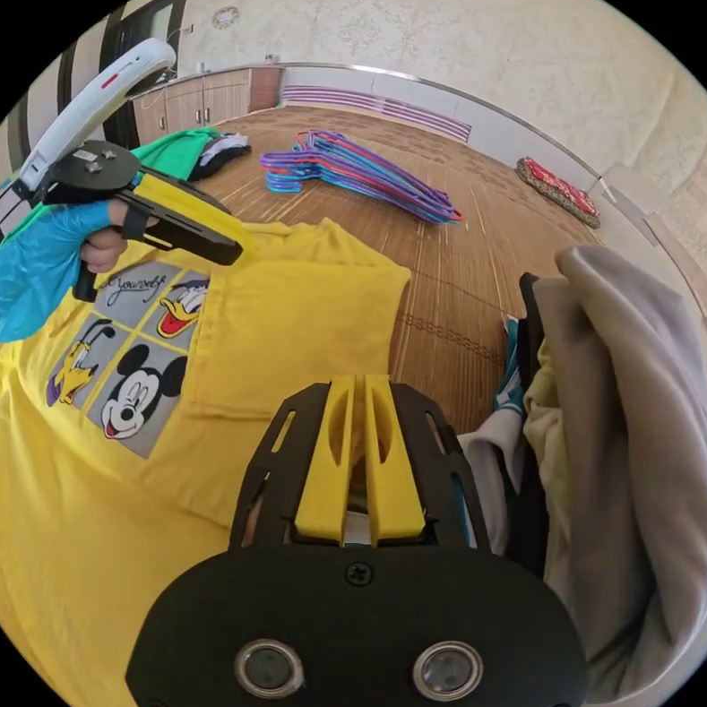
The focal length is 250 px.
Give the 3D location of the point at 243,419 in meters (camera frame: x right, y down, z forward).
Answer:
(-0.082, 0.047, 0.170)

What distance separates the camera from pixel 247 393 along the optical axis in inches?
7.07

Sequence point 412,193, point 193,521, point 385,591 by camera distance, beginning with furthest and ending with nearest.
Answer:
point 412,193
point 193,521
point 385,591

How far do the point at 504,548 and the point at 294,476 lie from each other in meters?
0.173

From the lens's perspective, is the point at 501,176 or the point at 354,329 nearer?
the point at 354,329

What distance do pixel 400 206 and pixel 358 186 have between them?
0.085 m

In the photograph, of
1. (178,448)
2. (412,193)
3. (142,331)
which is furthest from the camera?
(412,193)

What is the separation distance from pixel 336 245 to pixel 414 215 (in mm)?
214

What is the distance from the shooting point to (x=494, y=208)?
0.582m

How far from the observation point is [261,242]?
277 mm

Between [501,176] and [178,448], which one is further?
[501,176]

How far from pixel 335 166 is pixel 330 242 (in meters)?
0.200

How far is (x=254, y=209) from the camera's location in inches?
13.17

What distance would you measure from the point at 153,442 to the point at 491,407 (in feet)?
0.991

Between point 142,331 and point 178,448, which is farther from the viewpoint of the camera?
point 142,331

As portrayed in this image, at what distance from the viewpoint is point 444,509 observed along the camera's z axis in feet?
0.187

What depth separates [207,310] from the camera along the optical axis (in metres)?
0.209

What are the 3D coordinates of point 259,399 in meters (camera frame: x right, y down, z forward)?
(-0.071, 0.033, 0.180)

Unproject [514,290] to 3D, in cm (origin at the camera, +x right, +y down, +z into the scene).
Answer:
(26.3, -10.9, 35.8)

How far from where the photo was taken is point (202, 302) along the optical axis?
0.708ft

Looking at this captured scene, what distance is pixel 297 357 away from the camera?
203 mm

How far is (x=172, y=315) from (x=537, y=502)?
33.4 centimetres

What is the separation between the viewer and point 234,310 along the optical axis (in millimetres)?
215
